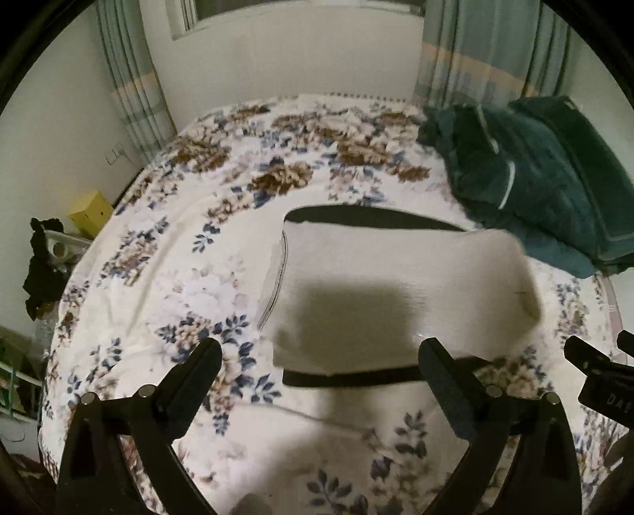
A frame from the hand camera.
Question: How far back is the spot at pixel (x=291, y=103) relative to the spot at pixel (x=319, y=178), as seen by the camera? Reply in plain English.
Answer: The spot at pixel (x=291, y=103) is farther from the camera than the spot at pixel (x=319, y=178) by 0.27 m.

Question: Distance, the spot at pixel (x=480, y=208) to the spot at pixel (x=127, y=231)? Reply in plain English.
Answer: From the spot at pixel (x=480, y=208) to the spot at pixel (x=127, y=231) it is 0.89 m.

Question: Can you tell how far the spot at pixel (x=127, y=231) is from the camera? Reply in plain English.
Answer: The depth at the spot at pixel (x=127, y=231) is 0.50 m.

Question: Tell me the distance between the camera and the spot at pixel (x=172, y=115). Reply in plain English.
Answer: The image puts the spot at pixel (x=172, y=115) at a depth of 1.16 m.

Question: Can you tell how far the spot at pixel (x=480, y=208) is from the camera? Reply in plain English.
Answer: The range from the camera to the spot at pixel (x=480, y=208) is 0.46 m.

